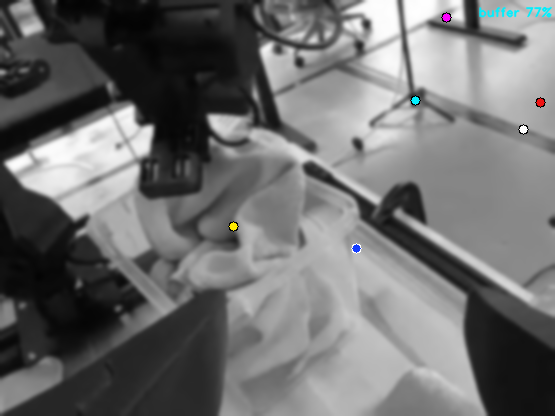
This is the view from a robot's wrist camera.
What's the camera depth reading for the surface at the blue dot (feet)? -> Around 2.2 feet.
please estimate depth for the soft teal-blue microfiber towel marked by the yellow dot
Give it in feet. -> Around 1.7 feet.
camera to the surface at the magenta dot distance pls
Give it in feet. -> Around 11.7 feet.
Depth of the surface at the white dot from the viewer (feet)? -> Around 7.7 feet.
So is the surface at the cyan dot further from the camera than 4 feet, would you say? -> Yep.
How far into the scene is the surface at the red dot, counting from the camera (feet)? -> Around 8.2 feet.
